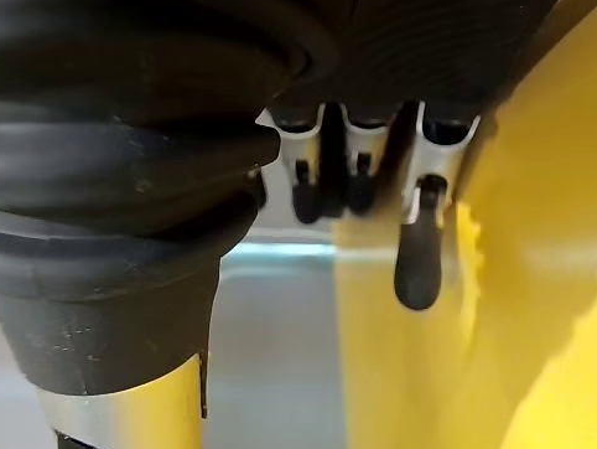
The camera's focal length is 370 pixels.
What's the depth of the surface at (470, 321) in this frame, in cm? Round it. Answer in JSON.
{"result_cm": 15}

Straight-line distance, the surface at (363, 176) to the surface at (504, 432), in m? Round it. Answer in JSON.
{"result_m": 0.12}

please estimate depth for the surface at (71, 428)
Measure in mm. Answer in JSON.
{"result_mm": 68}

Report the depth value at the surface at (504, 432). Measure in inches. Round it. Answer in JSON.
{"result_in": 6}

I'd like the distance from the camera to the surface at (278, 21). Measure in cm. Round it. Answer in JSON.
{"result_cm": 6}

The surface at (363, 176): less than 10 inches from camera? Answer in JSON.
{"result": true}

